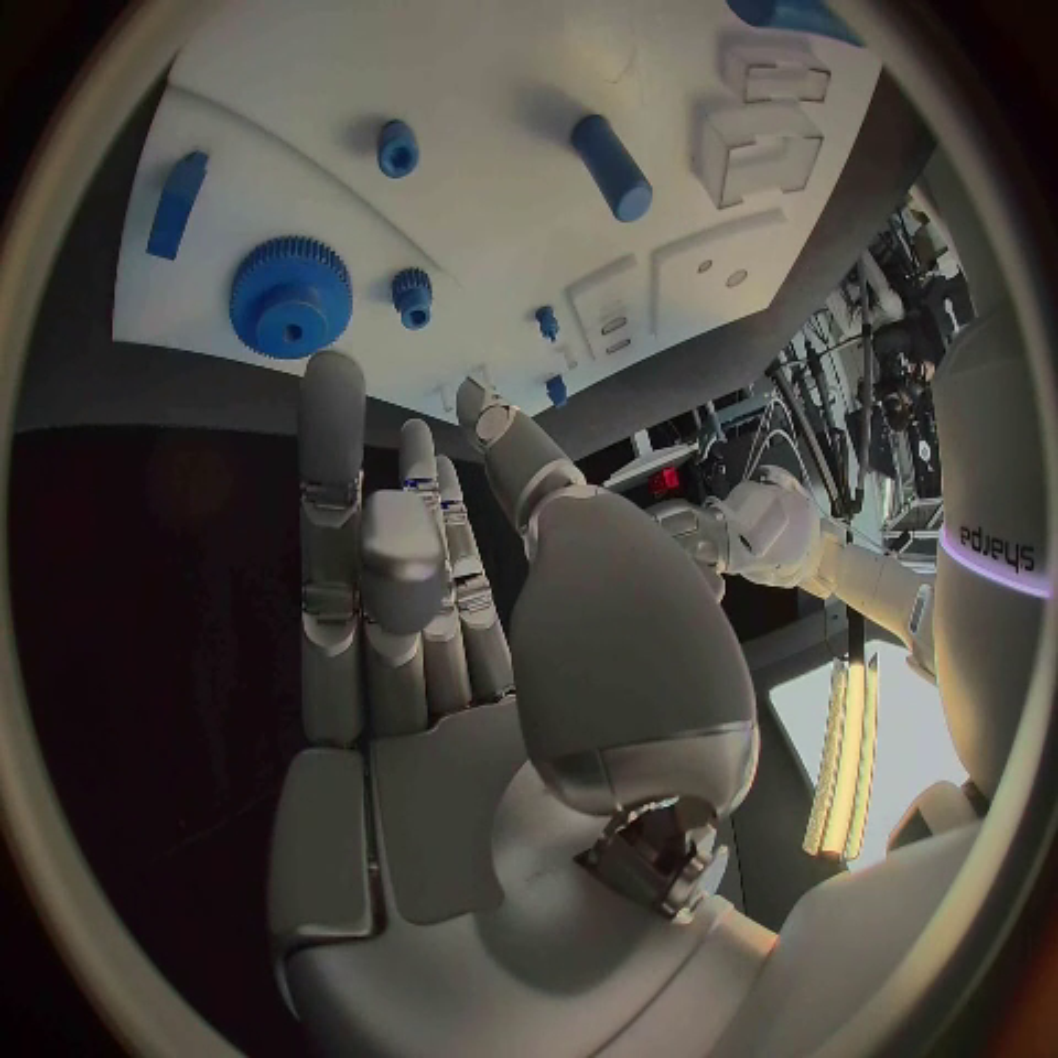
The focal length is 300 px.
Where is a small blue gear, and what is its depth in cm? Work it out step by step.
Location: (413, 296)
Endpoints: (412, 270), (412, 329)
Apparent span = 329 - 270 = 59 px
Actual span ≈ 2.6 cm
Distance = focal length · actual span / apparent span = 300 · 2.6 / 59 = 13.2 cm
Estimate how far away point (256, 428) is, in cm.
17.7
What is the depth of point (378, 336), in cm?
15.9
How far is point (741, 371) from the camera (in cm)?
44.8
